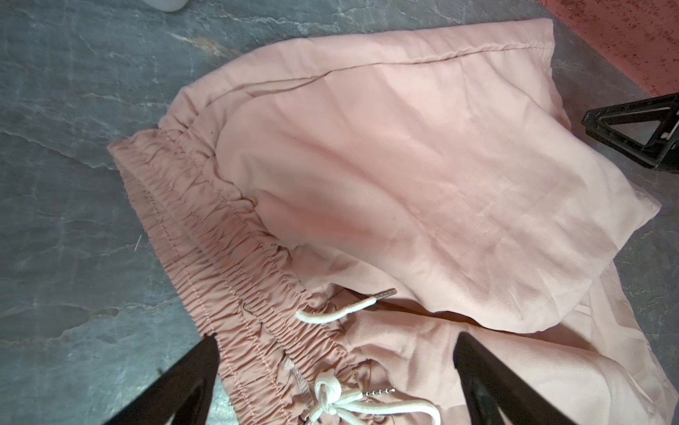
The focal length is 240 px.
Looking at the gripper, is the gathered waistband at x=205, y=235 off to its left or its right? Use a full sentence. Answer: To line up with the gathered waistband at x=205, y=235, the gripper must shift left.
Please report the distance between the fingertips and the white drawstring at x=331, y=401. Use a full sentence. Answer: The straight-line distance between the gripper tips and the white drawstring at x=331, y=401 is 75 millimetres.
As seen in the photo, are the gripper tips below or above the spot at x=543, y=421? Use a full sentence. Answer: In the photo, the gripper tips are above the spot at x=543, y=421.
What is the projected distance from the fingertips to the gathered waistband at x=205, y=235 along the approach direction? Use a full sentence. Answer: The forward distance from the fingertips along the gripper's pointing direction to the gathered waistband at x=205, y=235 is 67 millimetres.
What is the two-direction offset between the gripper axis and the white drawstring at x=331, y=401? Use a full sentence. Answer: To center the white drawstring at x=331, y=401 on the tool axis, the gripper moves 2 millimetres to the left and 72 millimetres down.
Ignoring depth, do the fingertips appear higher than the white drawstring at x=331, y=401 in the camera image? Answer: Yes.
